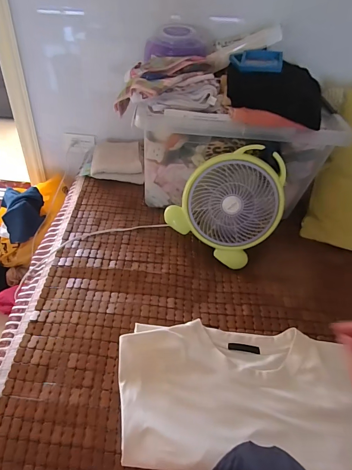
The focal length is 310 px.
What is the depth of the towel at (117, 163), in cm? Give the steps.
Edge pixels: (90, 163), (142, 162)
Actual size ≈ 17.2 cm
Size in pixels = √((142 - 90)² + (163 - 162)²) = 52 px
Depth = focal length × actual size / size in pixels = 310 × 17.2 / 52 = 102.5 cm
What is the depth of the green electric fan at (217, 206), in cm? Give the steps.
Edge pixels: (275, 151), (205, 244)
Actual size ≈ 26.3 cm
Size in pixels = √((275 - 205)² + (244 - 151)²) = 116 px
Depth = focal length × actual size / size in pixels = 310 × 26.3 / 116 = 70.3 cm
